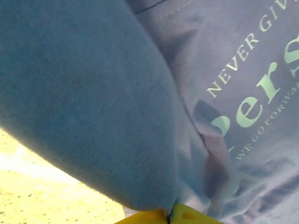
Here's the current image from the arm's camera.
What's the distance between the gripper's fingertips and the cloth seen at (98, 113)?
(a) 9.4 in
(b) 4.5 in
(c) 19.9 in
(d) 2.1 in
(d) 2.1 in
